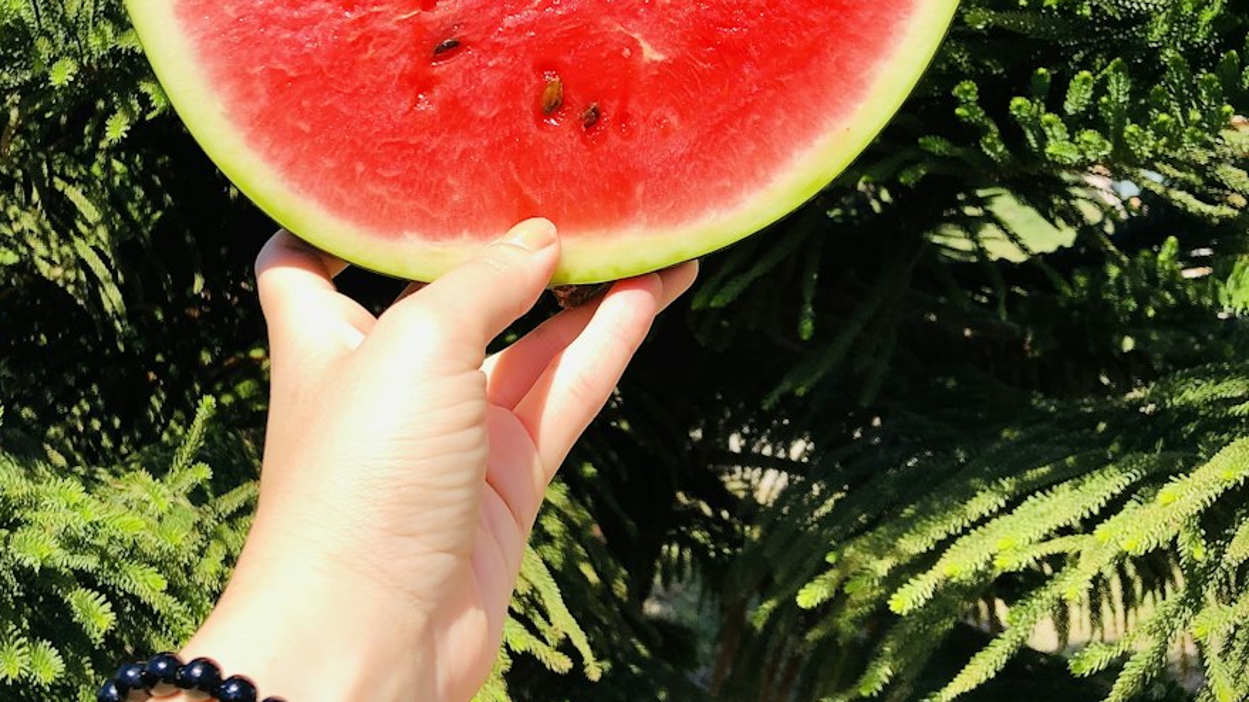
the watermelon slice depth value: 17.1 inches
